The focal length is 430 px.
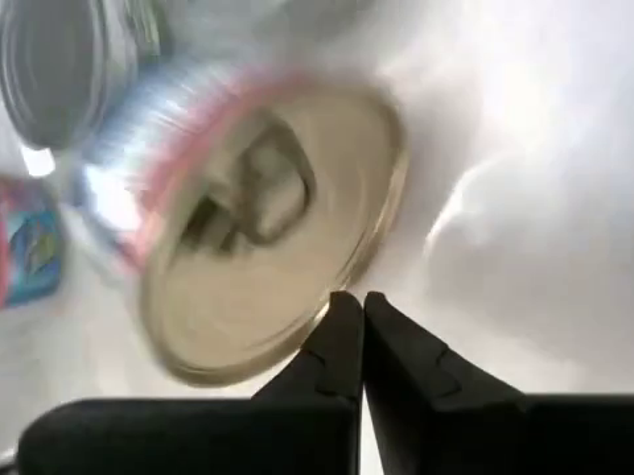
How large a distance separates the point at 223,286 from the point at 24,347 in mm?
233

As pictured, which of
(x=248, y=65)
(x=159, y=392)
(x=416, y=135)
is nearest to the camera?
(x=416, y=135)

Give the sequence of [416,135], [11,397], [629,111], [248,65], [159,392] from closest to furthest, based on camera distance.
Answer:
[629,111] → [416,135] → [248,65] → [159,392] → [11,397]

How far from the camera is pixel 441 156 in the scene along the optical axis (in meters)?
0.126

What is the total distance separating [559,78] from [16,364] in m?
0.351

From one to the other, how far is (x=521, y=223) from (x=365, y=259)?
0.150 ft

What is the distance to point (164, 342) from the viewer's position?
0.122m

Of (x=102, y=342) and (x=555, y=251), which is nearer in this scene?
(x=555, y=251)

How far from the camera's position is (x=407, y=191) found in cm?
13.3

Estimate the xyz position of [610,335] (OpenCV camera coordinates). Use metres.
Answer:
(0.075, 0.025, 0.107)

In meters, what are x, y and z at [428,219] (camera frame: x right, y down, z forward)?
(0.034, -0.005, 0.130)

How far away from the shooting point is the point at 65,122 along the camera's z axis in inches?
6.69

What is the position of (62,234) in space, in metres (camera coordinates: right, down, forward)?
(-0.146, -0.002, 0.244)

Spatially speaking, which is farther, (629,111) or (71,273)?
(71,273)

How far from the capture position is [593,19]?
0.104 meters

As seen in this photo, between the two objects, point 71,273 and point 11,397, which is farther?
point 11,397

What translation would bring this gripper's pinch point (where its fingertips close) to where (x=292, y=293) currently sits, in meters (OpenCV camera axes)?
(-0.018, -0.003, 0.022)

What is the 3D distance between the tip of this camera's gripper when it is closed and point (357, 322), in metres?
0.023

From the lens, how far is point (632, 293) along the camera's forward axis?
10.4 centimetres

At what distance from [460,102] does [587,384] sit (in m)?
0.084

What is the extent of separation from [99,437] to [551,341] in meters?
0.114

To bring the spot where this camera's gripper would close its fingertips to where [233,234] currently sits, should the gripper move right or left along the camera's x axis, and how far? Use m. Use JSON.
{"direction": "left", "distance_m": 0.036}

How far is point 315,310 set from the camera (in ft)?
0.427

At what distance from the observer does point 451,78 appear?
0.405 feet

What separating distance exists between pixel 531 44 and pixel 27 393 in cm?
34.6

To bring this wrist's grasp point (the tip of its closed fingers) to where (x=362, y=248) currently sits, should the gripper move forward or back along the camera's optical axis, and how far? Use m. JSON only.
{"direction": "forward", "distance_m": 0.024}

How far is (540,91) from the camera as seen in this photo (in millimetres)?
111
